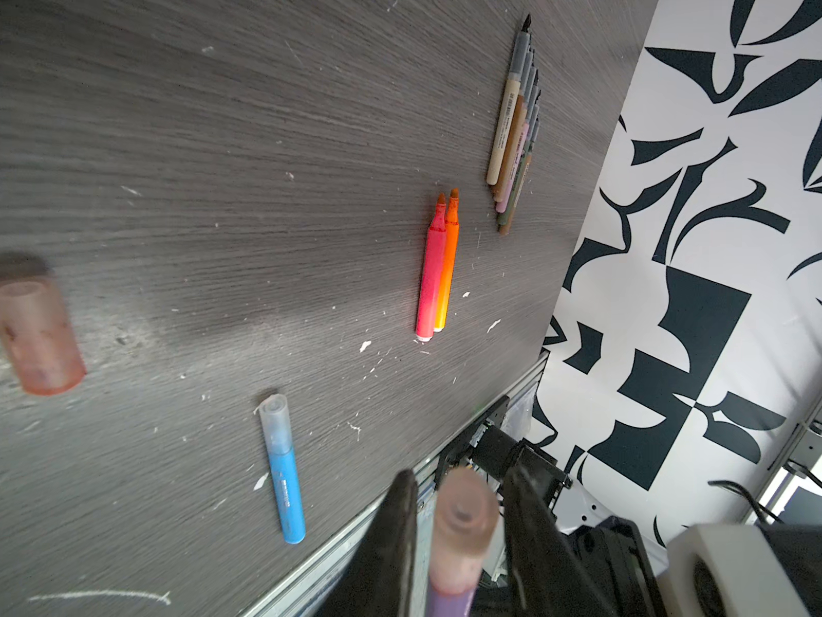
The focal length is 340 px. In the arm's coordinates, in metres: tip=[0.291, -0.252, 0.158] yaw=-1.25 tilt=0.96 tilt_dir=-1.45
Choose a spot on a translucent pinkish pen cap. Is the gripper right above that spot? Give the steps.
Translucent pinkish pen cap: at (57, 374)
Spot straight below the gripper: (210, 302)
Gap right in the picture: about -0.052 m
Gap up in the picture: about 0.009 m, after correcting for the viewing angle (in raw pixels, the point is below the landing spot)
Picture right, in the arm's axes = (cos(yaw), sin(yaw)) = (cos(-1.25), sin(-1.25)) = (0.315, -0.949)
Picture up, in the arm's axes = (-sin(yaw), cos(yaw)) = (0.949, 0.315)
Move = gap right * picture right + gap up * picture up = -0.052 * (0.315, -0.949) + 0.009 * (0.949, 0.315) = (-0.008, 0.052) m
Target = tip + move = (0.291, -0.252) + (-0.008, 0.052) = (0.283, -0.200) m
Length of the move = sqrt((-0.008)^2 + 0.052^2) = 0.053 m
Lined up (within 0.02 m)? 0.053 >= 0.02, so no
